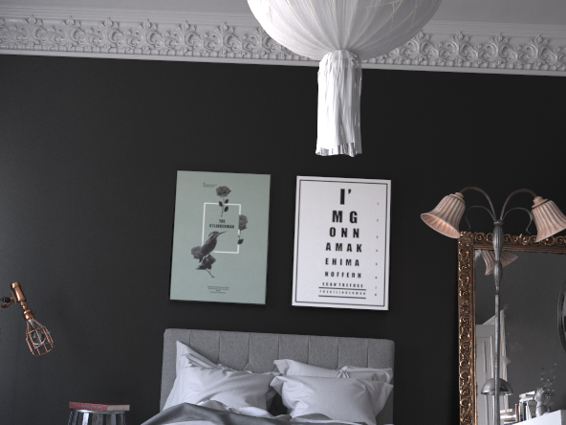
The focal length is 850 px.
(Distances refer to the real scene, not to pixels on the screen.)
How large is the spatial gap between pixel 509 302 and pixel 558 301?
1.27 feet

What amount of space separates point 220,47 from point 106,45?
0.95 meters

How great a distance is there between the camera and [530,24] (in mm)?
7198

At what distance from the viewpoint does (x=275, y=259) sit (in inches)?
269

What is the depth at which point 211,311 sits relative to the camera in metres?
6.73

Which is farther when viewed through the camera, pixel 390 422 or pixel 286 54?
pixel 286 54

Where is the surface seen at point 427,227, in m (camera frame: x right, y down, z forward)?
(1.16, 0.12, 6.97)

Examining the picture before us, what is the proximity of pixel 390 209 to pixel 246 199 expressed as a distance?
1.16 meters

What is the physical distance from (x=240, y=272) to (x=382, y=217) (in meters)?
1.22

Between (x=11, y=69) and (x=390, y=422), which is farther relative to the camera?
(x=11, y=69)

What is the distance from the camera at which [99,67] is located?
7.03m

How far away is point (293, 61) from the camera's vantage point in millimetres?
7111

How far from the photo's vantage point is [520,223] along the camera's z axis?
23.1 ft

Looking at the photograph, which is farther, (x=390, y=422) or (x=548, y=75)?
(x=548, y=75)

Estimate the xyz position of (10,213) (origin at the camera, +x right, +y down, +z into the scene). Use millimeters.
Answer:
(-2221, 8, 6766)

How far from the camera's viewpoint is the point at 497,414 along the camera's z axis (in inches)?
239

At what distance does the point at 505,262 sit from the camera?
692 cm

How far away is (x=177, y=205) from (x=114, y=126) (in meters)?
0.86

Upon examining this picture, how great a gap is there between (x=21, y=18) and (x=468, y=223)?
13.0 feet

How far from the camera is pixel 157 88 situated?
703cm

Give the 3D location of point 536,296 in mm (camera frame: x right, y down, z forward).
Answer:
(1984, 663, 6864)
